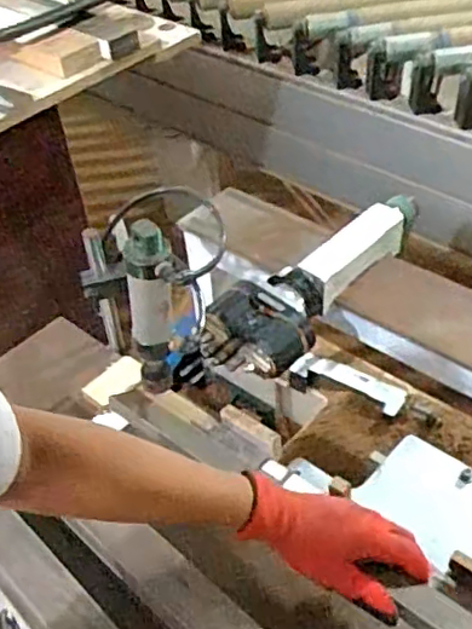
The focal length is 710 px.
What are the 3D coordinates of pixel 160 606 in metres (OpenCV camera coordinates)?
(-0.069, 0.267, 0.631)

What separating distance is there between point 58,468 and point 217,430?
0.324 metres

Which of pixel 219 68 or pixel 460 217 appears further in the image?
pixel 219 68

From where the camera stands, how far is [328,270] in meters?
1.070

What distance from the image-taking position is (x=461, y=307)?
101.3cm

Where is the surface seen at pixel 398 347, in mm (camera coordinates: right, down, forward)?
(233, 48, 1017)

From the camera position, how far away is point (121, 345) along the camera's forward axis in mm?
947

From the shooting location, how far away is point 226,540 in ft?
2.209

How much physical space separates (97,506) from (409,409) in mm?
705

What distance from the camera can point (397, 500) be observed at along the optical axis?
0.851 metres

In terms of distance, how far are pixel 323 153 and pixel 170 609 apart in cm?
123.5

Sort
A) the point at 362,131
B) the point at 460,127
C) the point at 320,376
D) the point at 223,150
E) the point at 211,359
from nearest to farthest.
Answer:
the point at 211,359 → the point at 320,376 → the point at 460,127 → the point at 362,131 → the point at 223,150

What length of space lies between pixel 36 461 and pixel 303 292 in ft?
1.848

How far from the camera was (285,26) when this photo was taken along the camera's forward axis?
1.641 meters

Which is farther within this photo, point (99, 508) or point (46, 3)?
point (46, 3)

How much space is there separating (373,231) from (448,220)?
522 mm

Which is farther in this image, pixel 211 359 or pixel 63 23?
pixel 63 23

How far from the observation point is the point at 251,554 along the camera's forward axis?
67.0 cm

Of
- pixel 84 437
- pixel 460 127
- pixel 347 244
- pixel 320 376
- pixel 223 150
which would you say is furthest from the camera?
pixel 223 150

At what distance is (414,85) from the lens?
4.622 ft

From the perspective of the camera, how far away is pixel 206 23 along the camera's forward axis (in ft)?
5.456

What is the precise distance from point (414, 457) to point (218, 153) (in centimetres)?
121.5

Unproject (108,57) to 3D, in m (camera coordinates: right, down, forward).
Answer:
(-0.214, -0.429, 1.198)
